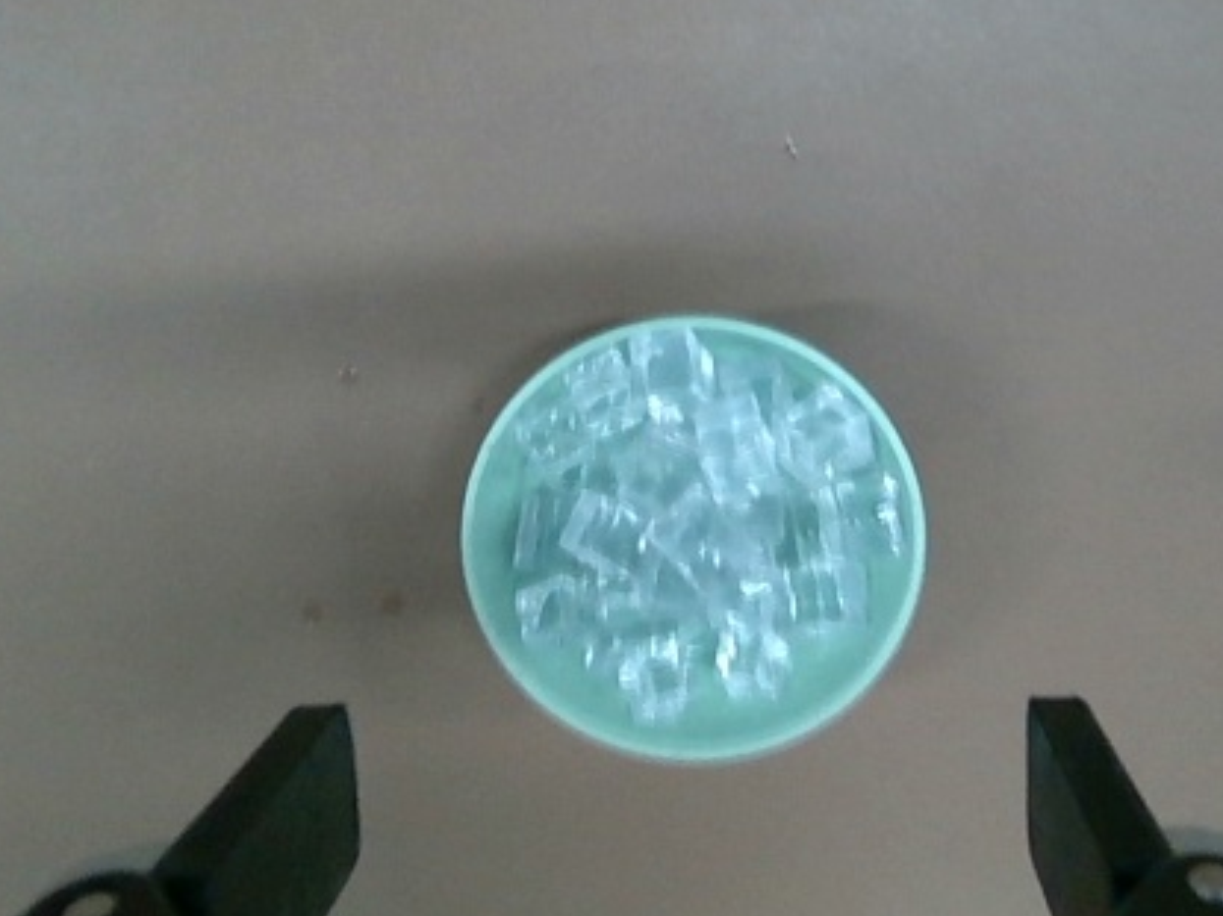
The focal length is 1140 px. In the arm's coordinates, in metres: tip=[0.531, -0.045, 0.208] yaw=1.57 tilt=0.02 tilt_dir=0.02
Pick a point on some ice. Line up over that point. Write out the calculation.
Ice: pixel (673, 363)
Going straight down, the gripper lands at: (724, 428)
Offset right in the picture ~ -0.014 m
Offset up in the picture ~ 0.021 m
Picture right, in the arm's axes = (cos(yaw), sin(yaw)) = (cos(1.57), sin(1.57)) = (0.001, 1.000)
Picture up, in the arm's axes = (-sin(yaw), cos(yaw)) = (-1.000, 0.001)
Move = offset right * picture right + offset up * picture up = -0.014 * (0.001, 1.000) + 0.021 * (-1.000, 0.001) = (-0.021, -0.014) m
Target = tip + move = (0.531, -0.045) + (-0.021, -0.014) = (0.510, -0.059) m
Distance to move = sqrt((-0.021)**2 + (-0.014)**2) = 0.025 m
Lined up before moving (within 0.02 m)? 0.025 >= 0.02, so no
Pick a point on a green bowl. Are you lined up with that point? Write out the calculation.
Green bowl: pixel (835, 673)
Going straight down, the gripper lands at: (724, 428)
Offset right in the picture ~ 0.032 m
Offset up in the picture ~ -0.074 m
Picture right, in the arm's axes = (cos(yaw), sin(yaw)) = (cos(1.57), sin(1.57)) = (0.001, 1.000)
Picture up, in the arm's axes = (-sin(yaw), cos(yaw)) = (-1.000, 0.001)
Move = offset right * picture right + offset up * picture up = 0.032 * (0.001, 1.000) + (-0.074) * (-1.000, 0.001) = (0.074, 0.032) m
Target = tip + move = (0.531, -0.045) + (0.074, 0.032) = (0.605, -0.013) m
Distance to move = sqrt(0.074**2 + 0.032**2) = 0.081 m
Lined up (within 0.02 m)? 0.081 >= 0.02, so no
